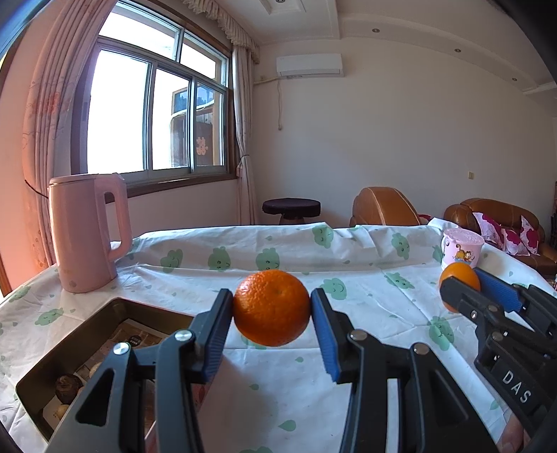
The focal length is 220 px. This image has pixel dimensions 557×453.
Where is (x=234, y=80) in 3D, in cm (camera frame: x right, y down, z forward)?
(-46.7, -162.4, 196.5)

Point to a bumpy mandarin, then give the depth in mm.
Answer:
[272,307], 103 mm

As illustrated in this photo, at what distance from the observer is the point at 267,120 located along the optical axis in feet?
7.960

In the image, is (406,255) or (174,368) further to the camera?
(406,255)

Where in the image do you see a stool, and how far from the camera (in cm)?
(291,209), 203.8 cm

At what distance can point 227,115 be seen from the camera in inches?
84.16

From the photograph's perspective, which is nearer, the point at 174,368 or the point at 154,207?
the point at 174,368

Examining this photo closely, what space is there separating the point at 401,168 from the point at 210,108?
2.210 meters

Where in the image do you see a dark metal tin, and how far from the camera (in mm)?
(100, 330), 170 mm

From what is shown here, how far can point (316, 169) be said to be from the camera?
2.435 m

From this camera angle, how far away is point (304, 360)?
0.626 feet

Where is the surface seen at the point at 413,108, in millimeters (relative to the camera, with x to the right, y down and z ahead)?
(1602, -1428, 1931)

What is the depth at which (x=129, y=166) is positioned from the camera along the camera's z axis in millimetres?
1134

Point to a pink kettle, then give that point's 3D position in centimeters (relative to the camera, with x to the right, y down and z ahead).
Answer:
(86,230), at (-34.1, 0.2, 27.3)

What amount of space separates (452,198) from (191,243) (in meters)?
2.868

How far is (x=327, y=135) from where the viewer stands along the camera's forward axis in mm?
2309

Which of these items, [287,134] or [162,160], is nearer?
[162,160]

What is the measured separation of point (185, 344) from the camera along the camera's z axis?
0.219 feet

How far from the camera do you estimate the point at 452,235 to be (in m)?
0.341

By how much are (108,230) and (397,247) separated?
23.26 inches

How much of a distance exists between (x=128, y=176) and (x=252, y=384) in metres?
1.384
